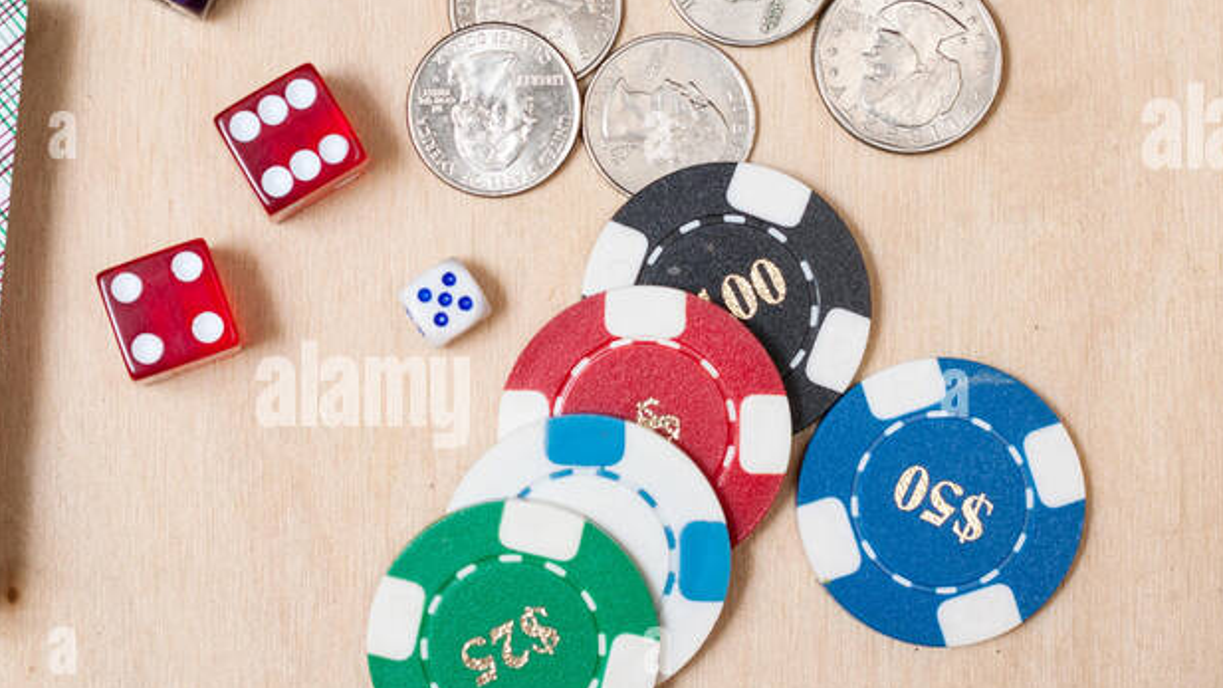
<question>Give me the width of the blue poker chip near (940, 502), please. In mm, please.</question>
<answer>39 mm</answer>
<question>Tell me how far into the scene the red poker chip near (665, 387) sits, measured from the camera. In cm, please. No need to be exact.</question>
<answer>33 cm</answer>
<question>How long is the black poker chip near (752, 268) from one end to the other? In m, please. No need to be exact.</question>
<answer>0.04 m</answer>
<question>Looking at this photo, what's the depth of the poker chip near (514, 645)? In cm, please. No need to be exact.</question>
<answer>32 cm</answer>
